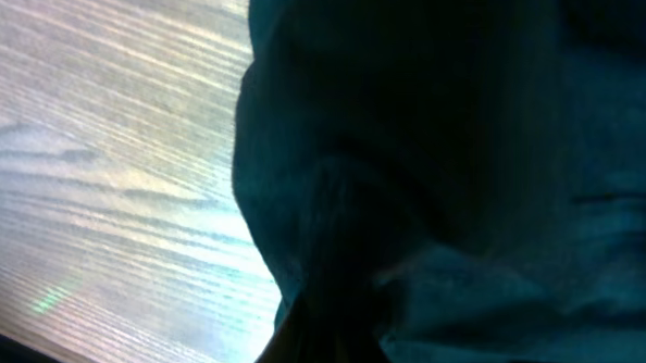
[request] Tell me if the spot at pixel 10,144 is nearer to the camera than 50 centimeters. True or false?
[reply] True.
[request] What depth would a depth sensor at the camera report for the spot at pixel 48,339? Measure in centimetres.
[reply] 27.6 centimeters.
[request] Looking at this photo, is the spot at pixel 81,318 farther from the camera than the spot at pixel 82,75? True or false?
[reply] True.
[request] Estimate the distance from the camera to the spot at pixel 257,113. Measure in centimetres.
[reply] 15.8 centimeters.
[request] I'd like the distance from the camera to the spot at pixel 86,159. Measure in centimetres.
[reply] 19.5 centimeters.
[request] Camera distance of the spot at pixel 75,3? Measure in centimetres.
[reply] 16.1 centimeters.
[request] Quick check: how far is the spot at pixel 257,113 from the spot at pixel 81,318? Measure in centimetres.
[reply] 21.9 centimeters.
